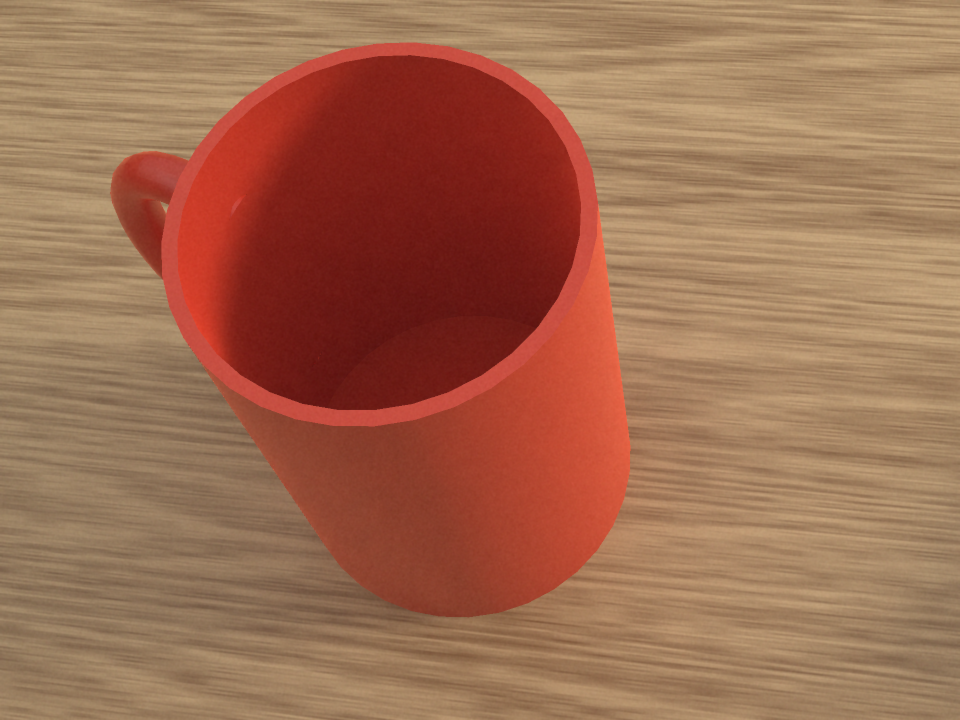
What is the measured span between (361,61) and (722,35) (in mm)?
157

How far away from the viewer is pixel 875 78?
1.355 feet

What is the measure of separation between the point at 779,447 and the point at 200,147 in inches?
6.20

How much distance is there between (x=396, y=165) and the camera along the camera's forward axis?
13.07 inches

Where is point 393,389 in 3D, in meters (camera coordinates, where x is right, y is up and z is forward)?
(-0.021, -0.007, 0.388)

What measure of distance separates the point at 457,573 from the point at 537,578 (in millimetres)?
25

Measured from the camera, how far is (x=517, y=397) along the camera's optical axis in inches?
10.79

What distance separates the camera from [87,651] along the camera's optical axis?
1.225ft

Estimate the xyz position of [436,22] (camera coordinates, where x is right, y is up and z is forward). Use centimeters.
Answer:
(-1.2, 9.5, 44.1)

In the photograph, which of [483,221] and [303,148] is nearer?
[303,148]

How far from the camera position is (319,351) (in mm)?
372

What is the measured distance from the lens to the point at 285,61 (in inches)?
17.41

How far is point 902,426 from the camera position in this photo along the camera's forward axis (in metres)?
0.370

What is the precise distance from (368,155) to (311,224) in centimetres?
2.1

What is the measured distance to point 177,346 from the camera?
16.01 inches

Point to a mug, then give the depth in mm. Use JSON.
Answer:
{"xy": [402, 295], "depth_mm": 380}

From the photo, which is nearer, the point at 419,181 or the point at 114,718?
the point at 419,181

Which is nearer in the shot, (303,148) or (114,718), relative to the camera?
(303,148)
